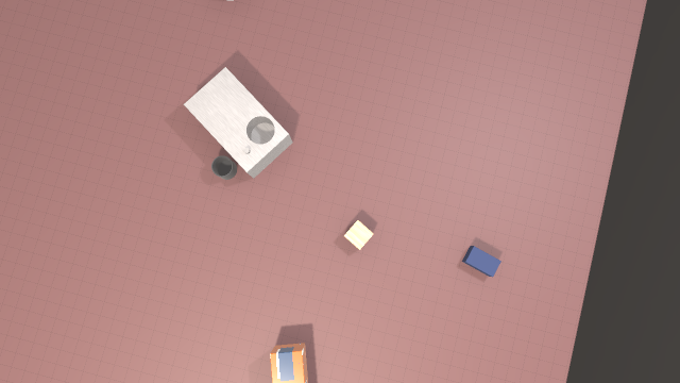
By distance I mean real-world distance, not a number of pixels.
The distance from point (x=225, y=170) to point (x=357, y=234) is 238 mm.
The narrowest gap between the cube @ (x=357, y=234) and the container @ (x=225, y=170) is 201 mm.
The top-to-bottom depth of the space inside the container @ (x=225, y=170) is 35 mm.
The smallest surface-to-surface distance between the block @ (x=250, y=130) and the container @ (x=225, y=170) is 5 mm.
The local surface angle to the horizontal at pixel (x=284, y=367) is 0°.
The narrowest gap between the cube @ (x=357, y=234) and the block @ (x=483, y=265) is 148 mm.
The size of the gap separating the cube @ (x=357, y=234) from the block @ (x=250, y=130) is 164 mm.
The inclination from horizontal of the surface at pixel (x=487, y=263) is 0°.
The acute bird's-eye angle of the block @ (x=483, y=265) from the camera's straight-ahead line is 62°.
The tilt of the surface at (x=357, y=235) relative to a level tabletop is 0°.
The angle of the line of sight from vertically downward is 6°.
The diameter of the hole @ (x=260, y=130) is 43 mm.
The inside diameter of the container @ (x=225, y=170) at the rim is 30 mm.
